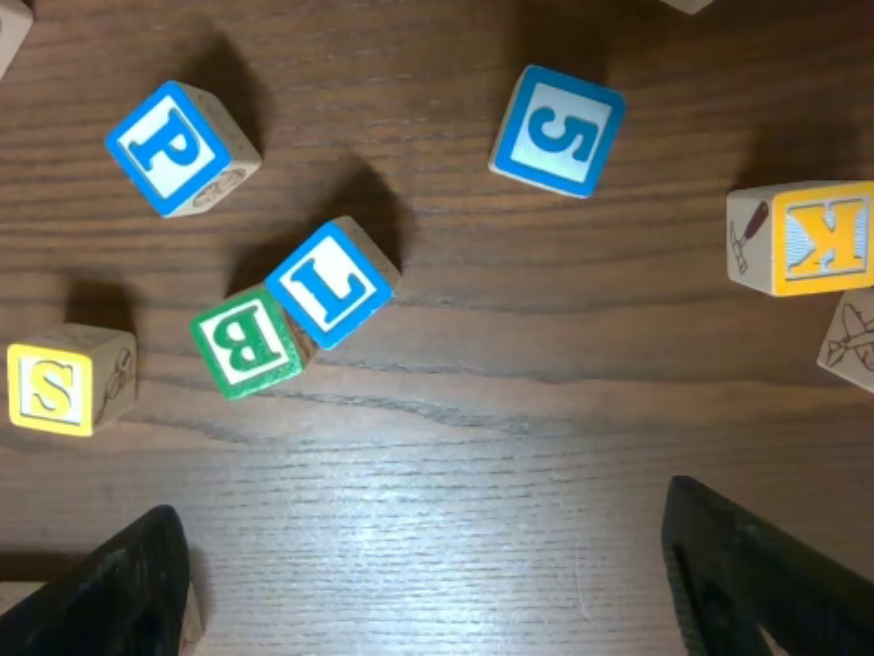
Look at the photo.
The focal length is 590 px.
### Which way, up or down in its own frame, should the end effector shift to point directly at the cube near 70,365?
Down.

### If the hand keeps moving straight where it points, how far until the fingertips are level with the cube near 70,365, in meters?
About 0.100 m.

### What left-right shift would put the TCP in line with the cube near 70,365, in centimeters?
Left by 11.3 cm.

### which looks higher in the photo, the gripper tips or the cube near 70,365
The cube near 70,365.

